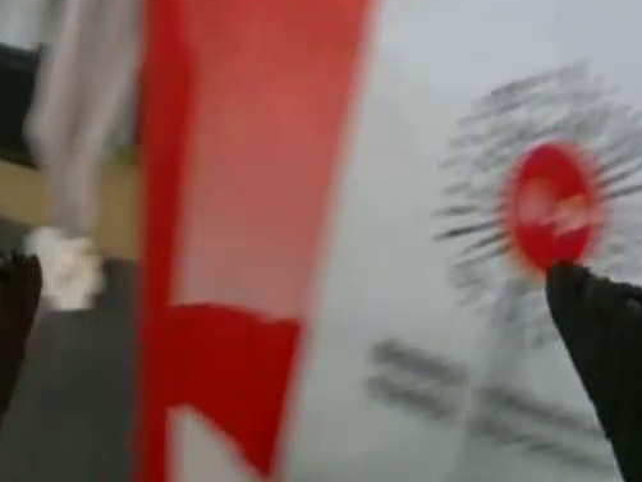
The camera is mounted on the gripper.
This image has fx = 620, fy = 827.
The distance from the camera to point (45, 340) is 427 millimeters.
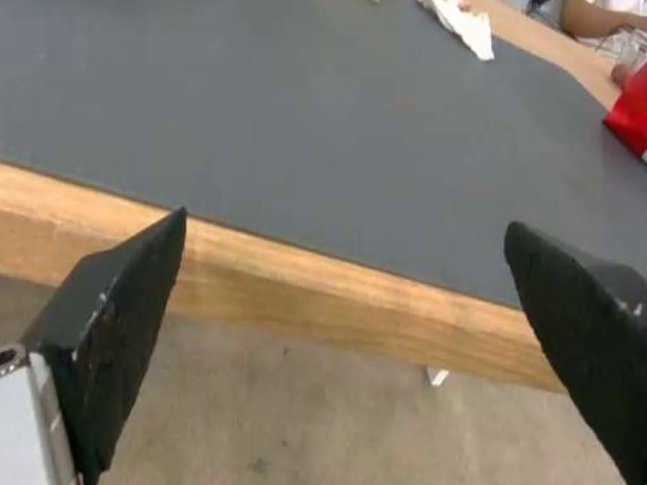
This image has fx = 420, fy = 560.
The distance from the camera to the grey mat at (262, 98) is 201 millimeters.
